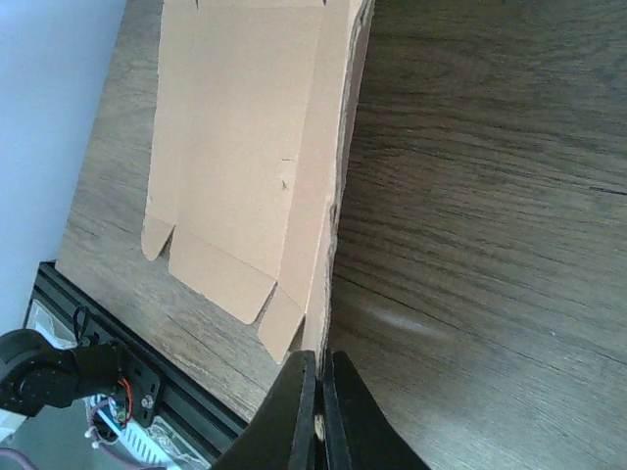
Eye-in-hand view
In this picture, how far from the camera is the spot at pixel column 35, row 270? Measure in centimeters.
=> 68.7 cm
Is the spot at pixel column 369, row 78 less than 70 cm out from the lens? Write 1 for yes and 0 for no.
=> 1
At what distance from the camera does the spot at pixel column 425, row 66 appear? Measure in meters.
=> 0.327 m
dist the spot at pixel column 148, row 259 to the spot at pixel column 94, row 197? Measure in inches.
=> 7.3 in
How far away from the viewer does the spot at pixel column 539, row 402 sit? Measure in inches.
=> 10.1 in
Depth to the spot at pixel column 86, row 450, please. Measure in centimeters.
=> 53.5 cm
